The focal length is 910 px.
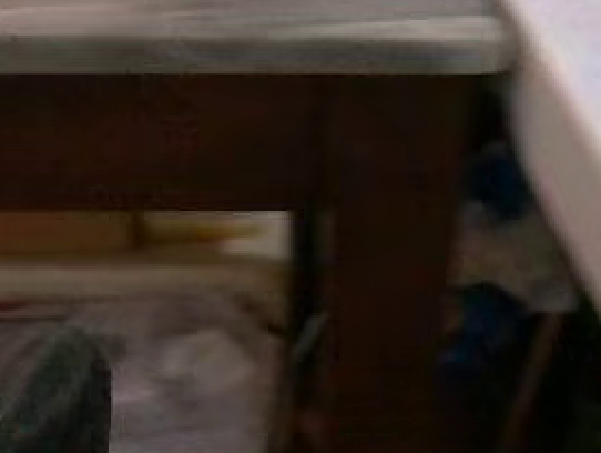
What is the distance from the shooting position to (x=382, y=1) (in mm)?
375

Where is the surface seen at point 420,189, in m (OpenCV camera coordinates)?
(0.053, -0.016, 0.399)

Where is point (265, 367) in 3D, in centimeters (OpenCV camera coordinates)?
(-3.4, 13.6, 85.6)

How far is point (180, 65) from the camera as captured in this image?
13.71 inches

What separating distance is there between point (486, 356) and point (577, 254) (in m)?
0.523

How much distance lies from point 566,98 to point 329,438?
25.6 cm

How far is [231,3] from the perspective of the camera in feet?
1.210

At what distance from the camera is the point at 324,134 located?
0.380 m

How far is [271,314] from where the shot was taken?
3.120 feet

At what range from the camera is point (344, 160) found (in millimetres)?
389

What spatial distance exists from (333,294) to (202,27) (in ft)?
0.490

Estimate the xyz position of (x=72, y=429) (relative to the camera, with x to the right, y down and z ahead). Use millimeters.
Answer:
(-22, 20, 86)

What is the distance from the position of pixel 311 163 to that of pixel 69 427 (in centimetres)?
31.0

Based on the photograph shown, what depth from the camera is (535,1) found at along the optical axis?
39.3 centimetres

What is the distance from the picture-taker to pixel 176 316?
35.23 inches

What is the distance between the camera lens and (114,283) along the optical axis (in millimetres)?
934
